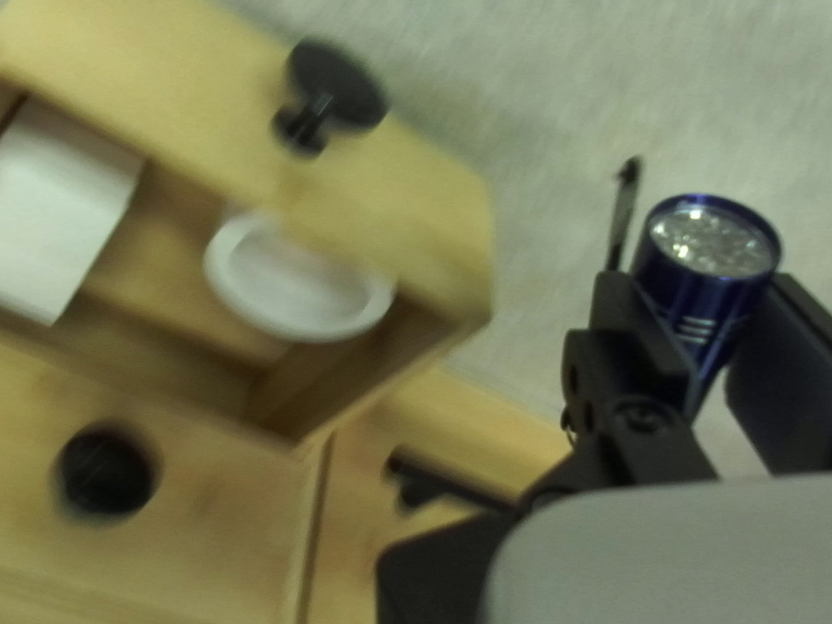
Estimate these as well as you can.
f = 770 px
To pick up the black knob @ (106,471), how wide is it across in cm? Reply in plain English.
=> 2.8 cm, roughly.
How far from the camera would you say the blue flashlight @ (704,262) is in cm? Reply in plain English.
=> Roughly 14.6 cm from the viewpoint.
